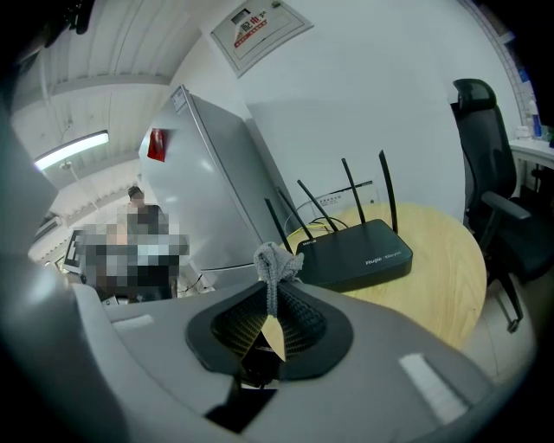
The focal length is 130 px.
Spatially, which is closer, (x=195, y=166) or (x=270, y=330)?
(x=270, y=330)

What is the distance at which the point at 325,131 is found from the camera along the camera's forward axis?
44.5 cm

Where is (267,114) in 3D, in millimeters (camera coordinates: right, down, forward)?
(-44, -477, 502)

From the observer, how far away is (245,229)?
465mm

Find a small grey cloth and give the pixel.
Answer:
(275, 260)

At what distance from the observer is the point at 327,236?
13.01 inches

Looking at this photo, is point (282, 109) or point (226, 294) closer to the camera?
point (226, 294)

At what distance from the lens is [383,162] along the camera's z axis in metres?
0.205

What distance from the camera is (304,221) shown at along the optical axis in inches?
26.84

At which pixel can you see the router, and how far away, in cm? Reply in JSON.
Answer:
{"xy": [355, 253], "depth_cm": 23.0}

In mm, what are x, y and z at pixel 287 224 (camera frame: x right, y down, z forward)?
(76, 38, 887)

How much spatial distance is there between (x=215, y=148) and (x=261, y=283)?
0.496 metres

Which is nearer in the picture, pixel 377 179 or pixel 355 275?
pixel 355 275

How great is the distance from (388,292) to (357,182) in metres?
0.449

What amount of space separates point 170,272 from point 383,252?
34.6 centimetres

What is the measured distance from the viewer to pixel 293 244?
464 mm

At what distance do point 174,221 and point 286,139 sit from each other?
0.677 m

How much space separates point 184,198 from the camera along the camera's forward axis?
486 millimetres

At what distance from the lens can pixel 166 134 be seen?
378mm
